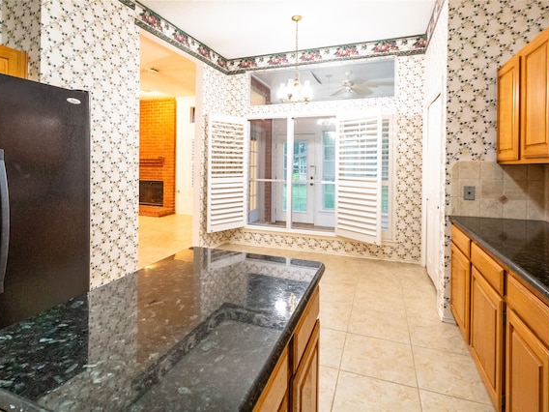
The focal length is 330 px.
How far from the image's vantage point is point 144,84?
657 cm

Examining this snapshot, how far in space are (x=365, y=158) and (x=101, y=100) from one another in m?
3.11

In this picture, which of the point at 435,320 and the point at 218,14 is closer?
the point at 435,320

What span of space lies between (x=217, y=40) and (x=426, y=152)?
122 inches

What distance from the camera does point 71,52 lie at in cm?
273

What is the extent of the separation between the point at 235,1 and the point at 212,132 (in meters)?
1.76

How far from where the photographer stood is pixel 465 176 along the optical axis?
268cm

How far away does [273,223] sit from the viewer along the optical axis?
625 centimetres

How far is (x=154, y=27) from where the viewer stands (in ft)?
12.1

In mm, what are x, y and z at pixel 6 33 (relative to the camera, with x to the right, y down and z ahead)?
(-2297, -1477, 2743)

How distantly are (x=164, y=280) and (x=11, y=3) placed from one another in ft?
10.2

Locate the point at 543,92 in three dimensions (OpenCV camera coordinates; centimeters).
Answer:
(154, -65, 190)

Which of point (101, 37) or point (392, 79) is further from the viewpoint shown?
point (392, 79)

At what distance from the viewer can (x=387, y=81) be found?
4.58 meters

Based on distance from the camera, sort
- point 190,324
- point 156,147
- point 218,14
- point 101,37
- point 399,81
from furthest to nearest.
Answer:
point 156,147, point 399,81, point 218,14, point 101,37, point 190,324

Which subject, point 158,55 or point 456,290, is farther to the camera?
point 158,55

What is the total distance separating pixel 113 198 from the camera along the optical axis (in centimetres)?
317

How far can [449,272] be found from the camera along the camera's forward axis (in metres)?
2.75

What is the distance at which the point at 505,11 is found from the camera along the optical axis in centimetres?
251

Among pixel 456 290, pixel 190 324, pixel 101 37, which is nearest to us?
pixel 190 324

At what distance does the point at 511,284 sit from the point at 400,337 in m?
1.26

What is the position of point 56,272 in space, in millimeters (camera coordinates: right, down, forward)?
(-1438, 437, 2120)

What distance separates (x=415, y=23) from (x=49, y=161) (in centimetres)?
406
